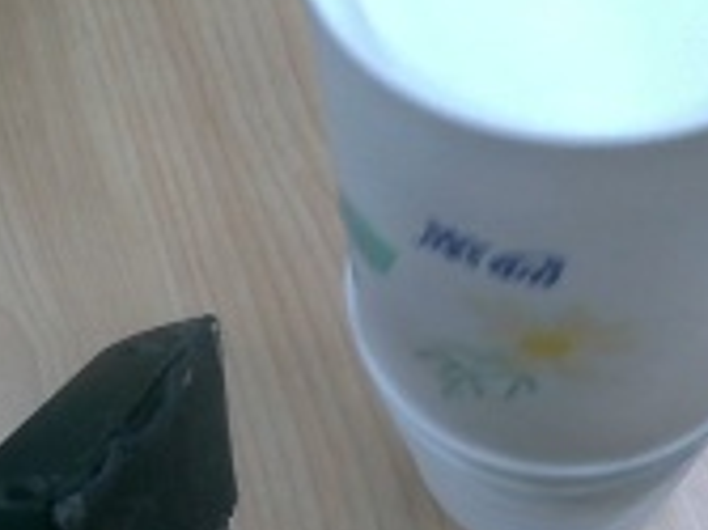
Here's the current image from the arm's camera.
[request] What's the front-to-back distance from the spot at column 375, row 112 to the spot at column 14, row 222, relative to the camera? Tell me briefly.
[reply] 0.207m.
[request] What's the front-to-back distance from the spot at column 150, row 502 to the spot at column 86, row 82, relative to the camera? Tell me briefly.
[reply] 0.238m.
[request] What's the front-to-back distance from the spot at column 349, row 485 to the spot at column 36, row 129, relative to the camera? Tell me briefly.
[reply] 0.065m.
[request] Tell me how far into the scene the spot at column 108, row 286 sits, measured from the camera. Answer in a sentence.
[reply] It's 0.284m away.
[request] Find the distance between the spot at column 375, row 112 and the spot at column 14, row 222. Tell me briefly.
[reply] Looks like 0.232m.
